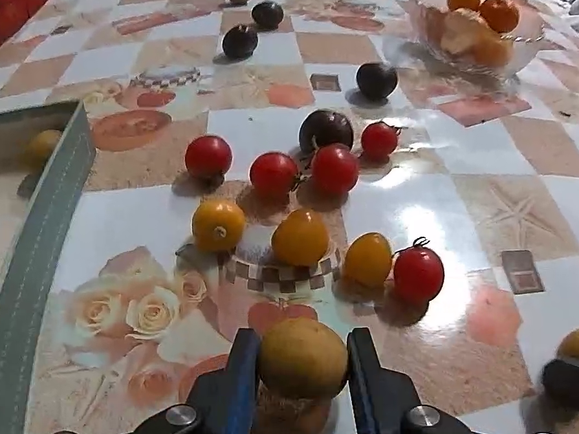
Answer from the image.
### What sign is the tray seen at (35,262)'s horizontal offset from centre if leftward counts as positive, negative or positive?
positive

### Taking error as where the robot ended minus where it should be, in image x increasing rightward: if it should be at the dark plum but ended at the red tomato seen at (418,273), is the error positive or negative?
positive

### The arm must reach the dark plum, starting from the red tomato seen at (418,273); which direction across the image is that, left or right?
left

### If objects in the photo were listed from top to bottom, which of the red tomato seen at (418,273) or the dark plum would come earlier?
the dark plum

